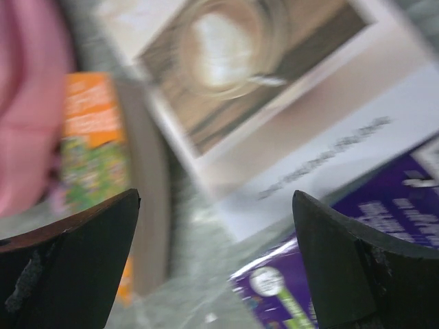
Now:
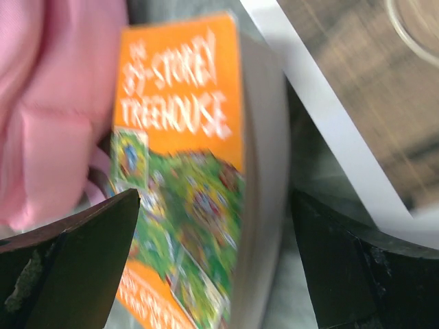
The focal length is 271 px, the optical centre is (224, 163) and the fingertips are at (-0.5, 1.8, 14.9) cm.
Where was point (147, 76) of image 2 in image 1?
[83, 102]
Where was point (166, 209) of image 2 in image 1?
[99, 181]
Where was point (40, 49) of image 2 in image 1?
[15, 88]
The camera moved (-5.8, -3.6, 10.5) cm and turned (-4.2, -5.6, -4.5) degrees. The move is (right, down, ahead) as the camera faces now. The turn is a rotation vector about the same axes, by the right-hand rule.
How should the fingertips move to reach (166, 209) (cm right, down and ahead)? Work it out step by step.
Match in image 1: (99, 181)
Lens distortion: small
Without the rotation = (99, 181) rotated by (4.2, 5.6, 4.5) degrees = (130, 152)
Disparity in y = 152 − 209 = -57 px
Pixels from centre = 152 − 163 = -11 px
Depth = (focal length × move down − pixels from centre × move ahead) ÷ disparity = (271 × (-3.6) − (-11) × 10.5) ÷ (-57) = (-975.6 − (-115.5)) ÷ (-57) = -860.1 ÷ (-57) = 15.1 cm
Right of the camera = (x − centre x) × depth ÷ focal length = (166 − 224) × 15.1 ÷ 271 = -3.2 cm
Down from the camera = (y − centre y) × depth ÷ focal length = (209 − 163) × 15.1 ÷ 271 = 2.6 cm
From the fingertips = (right, down, depth) − fingertips = (-3.2, 2.6, 15.1) − (-0.5, 1.8, 14.9) = (-2.7, 0.8, 0.2) cm
If I closed now, would that point be between the fingertips? maybe
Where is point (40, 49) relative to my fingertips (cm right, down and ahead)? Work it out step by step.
Match in image 1: (15, 88)
Lens distortion: too large to triangulate
Estimated depth ≈ 15.2 cm
Right of the camera ≈ -10.5 cm
Down from the camera ≈ -6.5 cm
From the fingertips = (right, down, depth) − fingertips = (-10.5, -6.5, 15.2) − (-0.5, 1.8, 14.9) = (-10.0, -8.3, 0.3) cm
If I closed now, would that point be between the fingertips? no
